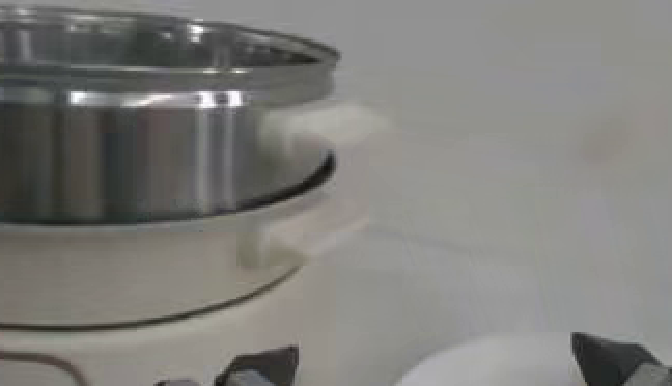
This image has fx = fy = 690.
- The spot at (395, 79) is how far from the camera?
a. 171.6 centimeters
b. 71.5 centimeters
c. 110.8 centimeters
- b
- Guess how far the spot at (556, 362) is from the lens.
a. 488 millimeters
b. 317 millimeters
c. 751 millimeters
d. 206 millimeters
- a
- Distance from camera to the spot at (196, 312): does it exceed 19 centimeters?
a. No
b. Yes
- b
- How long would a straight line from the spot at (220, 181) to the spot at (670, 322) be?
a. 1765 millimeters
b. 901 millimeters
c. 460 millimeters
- c
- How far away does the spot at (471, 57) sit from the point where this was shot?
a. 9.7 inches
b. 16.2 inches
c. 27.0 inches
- c
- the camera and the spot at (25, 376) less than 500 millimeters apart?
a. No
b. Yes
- b
